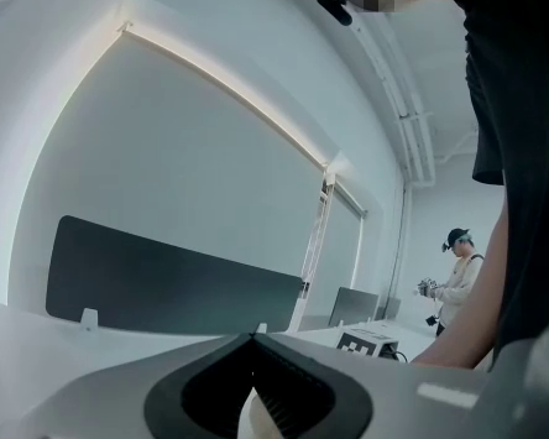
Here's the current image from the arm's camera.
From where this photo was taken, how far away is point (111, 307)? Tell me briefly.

It's 12.3 in away.

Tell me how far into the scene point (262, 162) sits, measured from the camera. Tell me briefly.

It's roughly 35.0 in from the lens.

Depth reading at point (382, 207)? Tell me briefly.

Roughly 68.7 in from the viewpoint.

